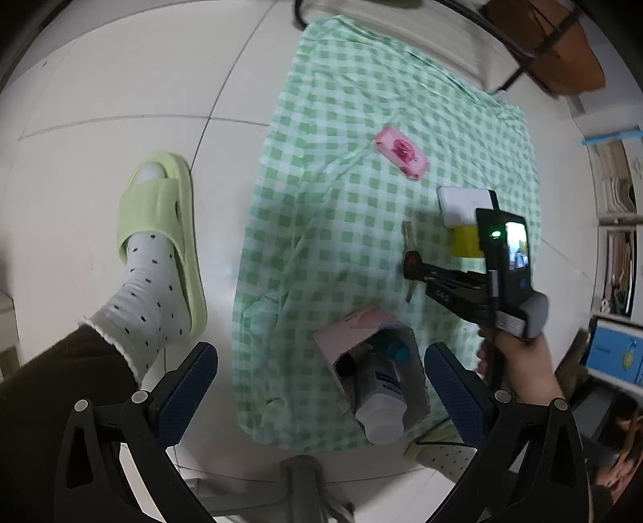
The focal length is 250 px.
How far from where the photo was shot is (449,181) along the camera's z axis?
0.306 meters

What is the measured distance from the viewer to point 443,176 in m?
0.303
